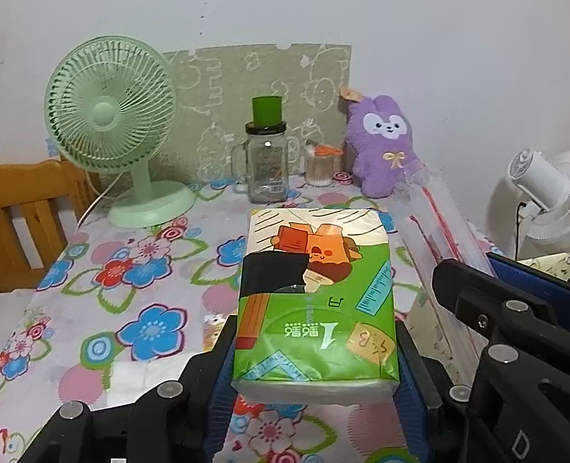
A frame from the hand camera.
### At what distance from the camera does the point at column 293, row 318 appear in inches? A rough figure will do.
approx. 4 in

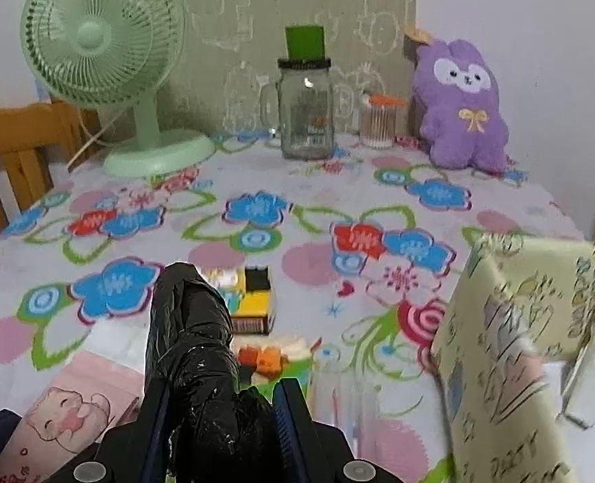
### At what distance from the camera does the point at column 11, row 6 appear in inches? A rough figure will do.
approx. 22 in

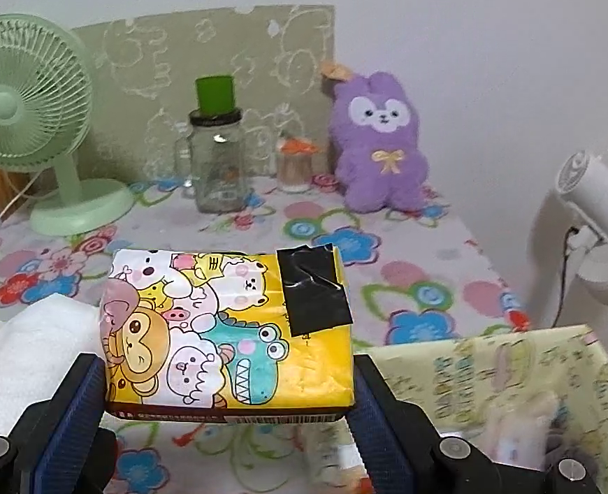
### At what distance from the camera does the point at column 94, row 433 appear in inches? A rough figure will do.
approx. 4 in

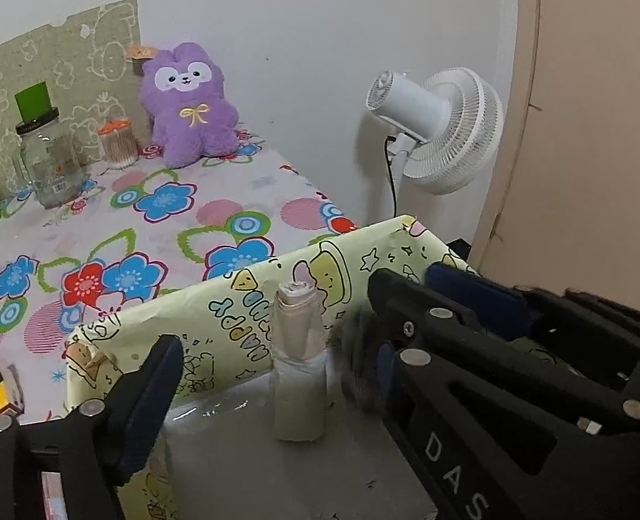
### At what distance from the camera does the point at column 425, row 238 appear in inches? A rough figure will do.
approx. 7 in

